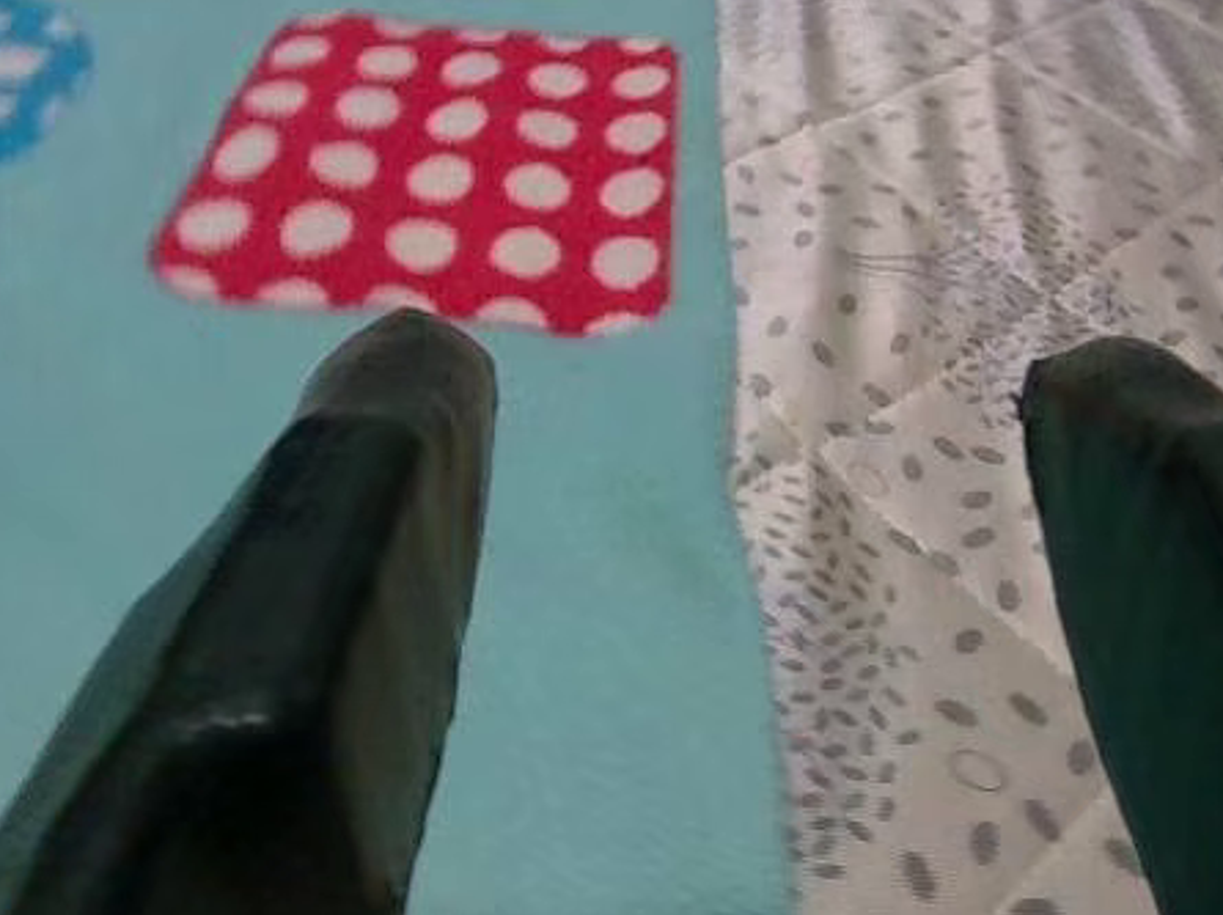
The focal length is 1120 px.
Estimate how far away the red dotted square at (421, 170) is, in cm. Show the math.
Actual size ≈ 13.4 cm
Opposite edges: (207, 152), (670, 192)
Size in the image = √((670 − 207)² + (192 − 152)²) = 465 px
Distance from the camera = focal length × actual size / size in the image = 1120 × 13.4 / 465 = 32.3 cm
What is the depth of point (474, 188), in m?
0.324
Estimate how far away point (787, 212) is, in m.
0.338
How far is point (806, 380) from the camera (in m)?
0.291
